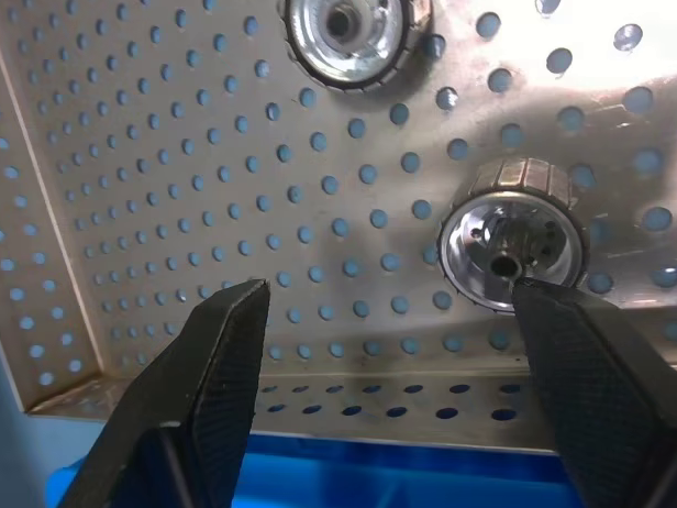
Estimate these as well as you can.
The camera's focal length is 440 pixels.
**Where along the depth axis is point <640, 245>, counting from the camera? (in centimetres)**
approx. 11 cm

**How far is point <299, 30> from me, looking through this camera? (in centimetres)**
approx. 12 cm

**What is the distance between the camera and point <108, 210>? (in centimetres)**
approx. 21 cm

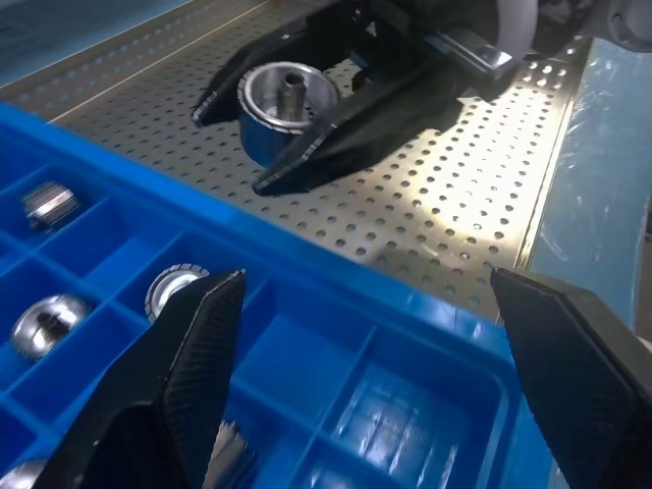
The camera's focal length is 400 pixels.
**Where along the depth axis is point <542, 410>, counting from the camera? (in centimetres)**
approx. 8 cm

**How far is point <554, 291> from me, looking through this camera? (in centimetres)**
approx. 8 cm

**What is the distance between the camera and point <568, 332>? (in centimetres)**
approx. 7 cm

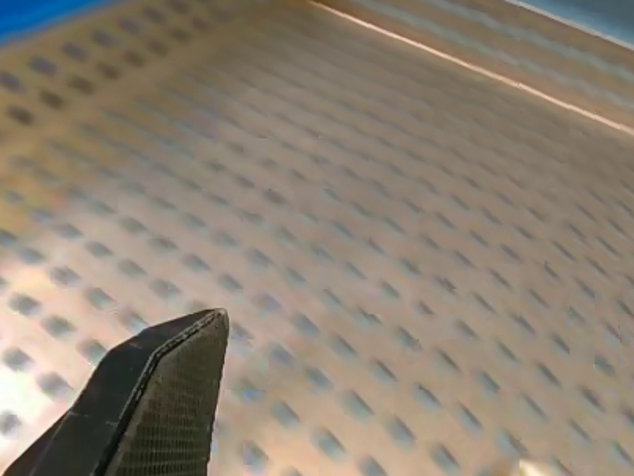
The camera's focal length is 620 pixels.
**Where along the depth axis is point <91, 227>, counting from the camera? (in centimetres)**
approx. 23 cm

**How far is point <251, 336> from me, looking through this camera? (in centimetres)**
approx. 20 cm

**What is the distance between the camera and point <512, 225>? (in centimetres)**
approx. 25 cm

